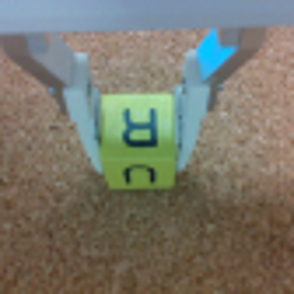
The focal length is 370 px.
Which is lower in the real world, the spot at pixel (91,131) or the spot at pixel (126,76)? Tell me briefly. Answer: It's the spot at pixel (126,76).
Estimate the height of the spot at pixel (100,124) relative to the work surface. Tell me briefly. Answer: Its height is 3.4 cm.
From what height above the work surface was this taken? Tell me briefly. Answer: It's 17.3 cm up.
